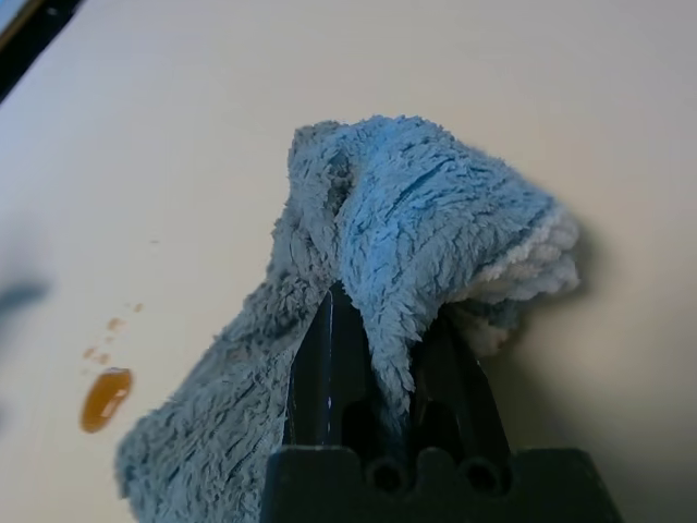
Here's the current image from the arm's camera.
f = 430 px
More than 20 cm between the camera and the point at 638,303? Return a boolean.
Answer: false
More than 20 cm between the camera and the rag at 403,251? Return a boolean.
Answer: false
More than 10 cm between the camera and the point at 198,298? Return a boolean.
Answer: true
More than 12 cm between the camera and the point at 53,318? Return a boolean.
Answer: true
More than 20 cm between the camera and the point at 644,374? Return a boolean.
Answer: false
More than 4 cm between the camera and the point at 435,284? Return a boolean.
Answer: true
